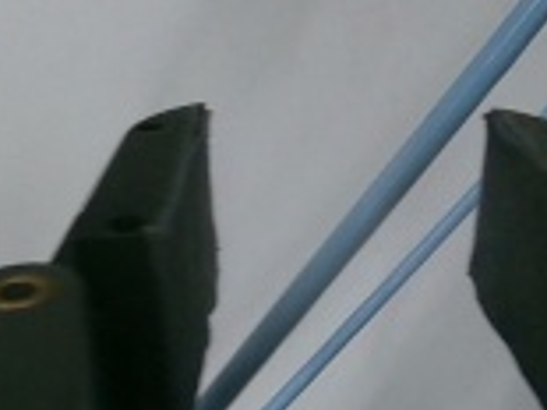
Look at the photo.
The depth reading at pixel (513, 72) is 258 mm.
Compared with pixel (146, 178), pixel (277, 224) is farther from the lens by 144 mm.
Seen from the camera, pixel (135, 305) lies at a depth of 86 mm.
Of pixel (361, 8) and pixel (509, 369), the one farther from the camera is pixel (361, 8).
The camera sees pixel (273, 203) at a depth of 243 mm.
